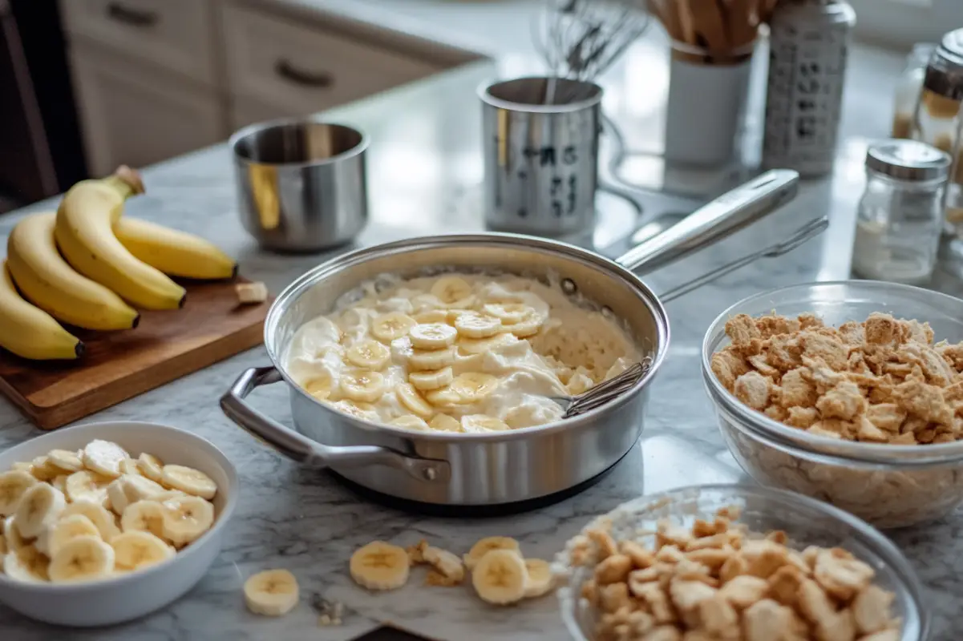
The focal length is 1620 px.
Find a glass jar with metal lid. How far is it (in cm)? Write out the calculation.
Position in the image: (900, 211)
Edge pixels: (889, 280), (912, 142)
Apparent size = √((912 - 889)² + (280 - 142)²) = 140 px
Actual size ≈ 10.5 cm
Distance = focal length × actual size / apparent size = 1620 × 10.5 / 140 = 121.5 cm
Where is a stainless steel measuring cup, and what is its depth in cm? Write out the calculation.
Position in the image: (541, 156)
Edge pixels: (540, 235), (543, 79)
Apparent size = √((543 - 540)² + (235 - 79)²) = 156 px
Actual size ≈ 12.4 cm
Distance = focal length × actual size / apparent size = 1620 × 12.4 / 156 = 128.8 cm
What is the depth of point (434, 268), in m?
1.163
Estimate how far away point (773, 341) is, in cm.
100.4
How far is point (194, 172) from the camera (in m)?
1.455
